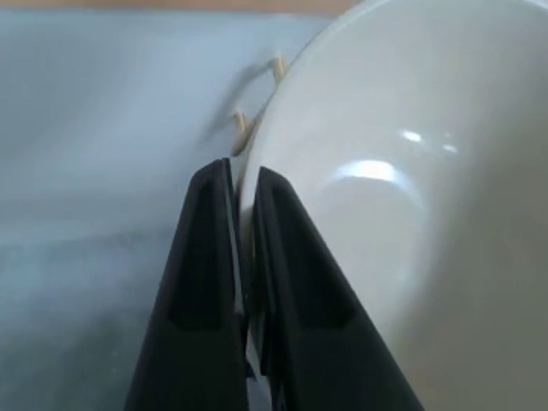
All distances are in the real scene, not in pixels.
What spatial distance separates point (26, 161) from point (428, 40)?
38.9 centimetres

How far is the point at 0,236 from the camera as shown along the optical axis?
704mm

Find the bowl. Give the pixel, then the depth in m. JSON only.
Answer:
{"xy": [449, 214], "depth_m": 0.173}

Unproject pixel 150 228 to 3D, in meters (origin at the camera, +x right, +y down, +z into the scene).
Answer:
(-0.241, 0.044, 0.943)

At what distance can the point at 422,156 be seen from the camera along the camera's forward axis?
0.551ft

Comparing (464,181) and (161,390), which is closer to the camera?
(161,390)

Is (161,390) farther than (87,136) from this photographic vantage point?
No

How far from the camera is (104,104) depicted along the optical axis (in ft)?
1.15

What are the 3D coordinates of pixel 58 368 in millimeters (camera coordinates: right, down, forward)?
(-380, 290, 831)

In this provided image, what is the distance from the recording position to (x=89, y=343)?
0.86m

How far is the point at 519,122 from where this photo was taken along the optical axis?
6.26 inches

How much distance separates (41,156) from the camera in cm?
42.5

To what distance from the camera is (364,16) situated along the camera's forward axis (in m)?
0.12

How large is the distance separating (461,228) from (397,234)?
2.1cm

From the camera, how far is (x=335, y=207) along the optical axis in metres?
0.16

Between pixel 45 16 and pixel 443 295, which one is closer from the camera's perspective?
pixel 443 295

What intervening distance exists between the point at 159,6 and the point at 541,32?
5.97 inches
